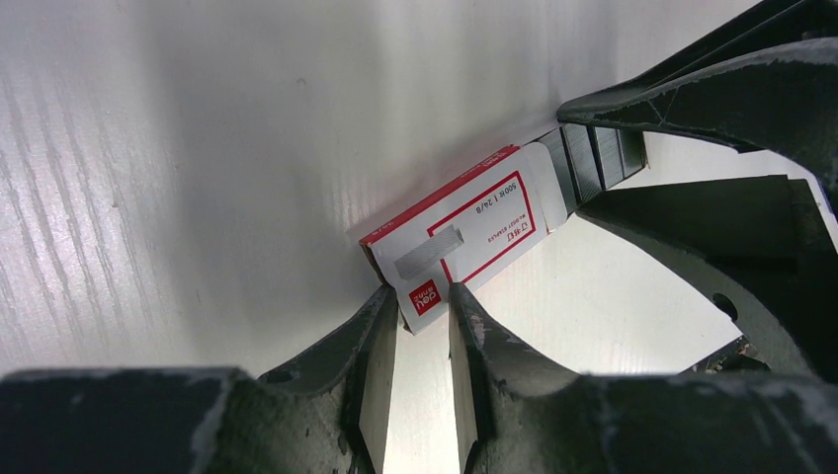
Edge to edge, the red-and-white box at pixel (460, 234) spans 3.8 centimetres.
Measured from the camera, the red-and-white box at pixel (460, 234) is 14.7 centimetres away.
